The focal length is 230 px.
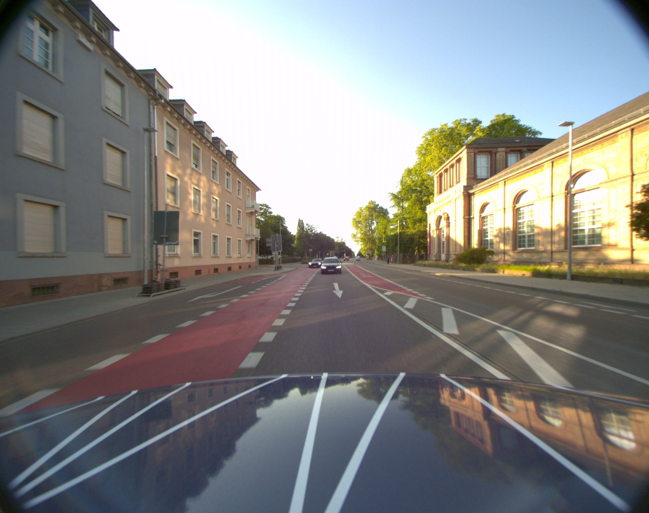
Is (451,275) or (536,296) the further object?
(451,275)

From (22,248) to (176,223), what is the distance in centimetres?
459

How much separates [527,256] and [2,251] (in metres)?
32.9

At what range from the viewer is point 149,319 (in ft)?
22.1

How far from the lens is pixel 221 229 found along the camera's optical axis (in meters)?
21.9

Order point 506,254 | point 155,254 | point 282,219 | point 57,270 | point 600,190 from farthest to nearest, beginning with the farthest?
point 282,219 > point 506,254 > point 600,190 > point 155,254 > point 57,270

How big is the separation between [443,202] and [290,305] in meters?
35.2

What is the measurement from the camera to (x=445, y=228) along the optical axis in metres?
36.2

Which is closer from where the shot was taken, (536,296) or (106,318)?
(106,318)

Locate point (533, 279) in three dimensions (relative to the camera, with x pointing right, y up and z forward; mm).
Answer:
(13095, -1269, 14344)

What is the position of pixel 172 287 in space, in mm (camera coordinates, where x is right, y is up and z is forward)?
(-7365, -1363, 10979)

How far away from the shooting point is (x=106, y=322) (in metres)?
6.58

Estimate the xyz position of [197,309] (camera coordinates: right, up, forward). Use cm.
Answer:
(-443, -174, 786)

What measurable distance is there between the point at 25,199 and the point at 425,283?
17.7m

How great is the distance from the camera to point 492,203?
26.4 metres

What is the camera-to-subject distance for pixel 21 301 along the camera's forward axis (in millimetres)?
7674

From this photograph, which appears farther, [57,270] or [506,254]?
[506,254]

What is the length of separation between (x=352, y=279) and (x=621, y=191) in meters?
18.3

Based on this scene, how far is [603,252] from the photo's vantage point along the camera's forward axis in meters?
15.9

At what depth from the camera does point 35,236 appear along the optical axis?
8.23 metres

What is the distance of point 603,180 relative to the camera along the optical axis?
15826 millimetres

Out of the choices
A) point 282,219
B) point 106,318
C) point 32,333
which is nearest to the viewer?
point 32,333

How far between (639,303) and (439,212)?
106ft
